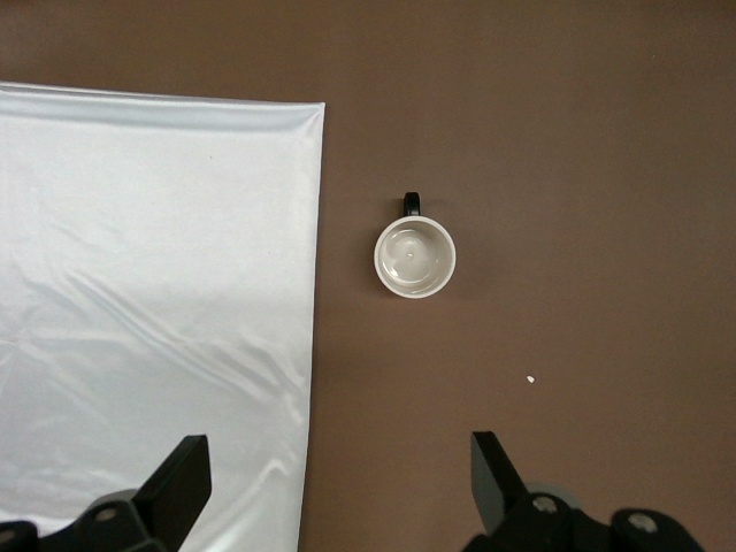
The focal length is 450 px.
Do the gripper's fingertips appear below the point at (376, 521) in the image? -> Nope.
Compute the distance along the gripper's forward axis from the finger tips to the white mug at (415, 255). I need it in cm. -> Approximately 43.7cm.
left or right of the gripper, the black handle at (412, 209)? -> Right.
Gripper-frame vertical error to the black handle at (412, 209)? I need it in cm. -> 9.9cm up.
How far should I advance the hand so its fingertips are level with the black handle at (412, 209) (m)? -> Approximately 0.433m.
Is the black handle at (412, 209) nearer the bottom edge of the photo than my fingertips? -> Nope.
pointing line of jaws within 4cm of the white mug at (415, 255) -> Nope.
